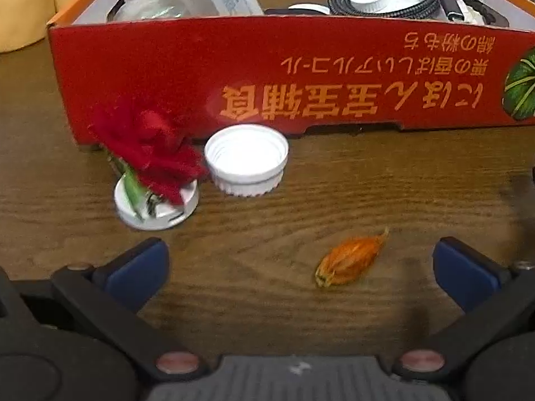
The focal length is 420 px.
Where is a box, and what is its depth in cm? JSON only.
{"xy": [315, 77], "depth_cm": 21.3}
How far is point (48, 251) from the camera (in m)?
0.163
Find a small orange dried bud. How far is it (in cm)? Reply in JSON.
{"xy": [349, 260], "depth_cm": 16.1}
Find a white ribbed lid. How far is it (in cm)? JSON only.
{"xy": [247, 157], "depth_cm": 20.1}
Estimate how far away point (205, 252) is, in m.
0.172
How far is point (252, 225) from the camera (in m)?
0.187
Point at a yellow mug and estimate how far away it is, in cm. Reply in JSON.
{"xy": [5, 17], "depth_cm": 32.6}
